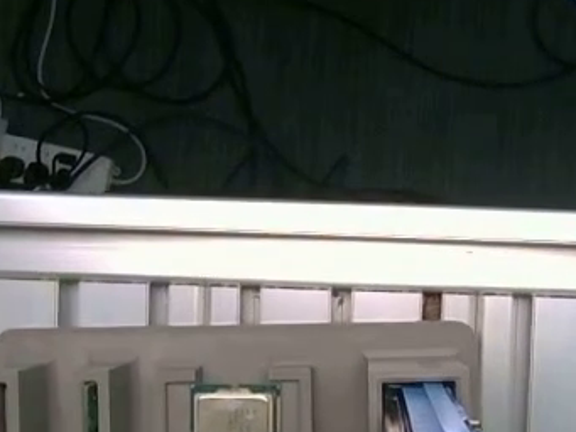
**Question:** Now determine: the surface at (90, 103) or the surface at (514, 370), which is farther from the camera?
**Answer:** surface at (90, 103)

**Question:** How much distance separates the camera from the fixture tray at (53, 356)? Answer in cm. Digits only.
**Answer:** 29

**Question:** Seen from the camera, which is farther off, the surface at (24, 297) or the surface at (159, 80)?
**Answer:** surface at (159, 80)

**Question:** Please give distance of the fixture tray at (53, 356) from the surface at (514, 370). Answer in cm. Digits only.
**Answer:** 20

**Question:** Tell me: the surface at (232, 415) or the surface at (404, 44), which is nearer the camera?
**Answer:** surface at (232, 415)

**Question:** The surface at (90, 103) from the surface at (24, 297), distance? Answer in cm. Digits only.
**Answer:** 93

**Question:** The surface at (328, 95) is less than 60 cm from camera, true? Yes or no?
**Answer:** no

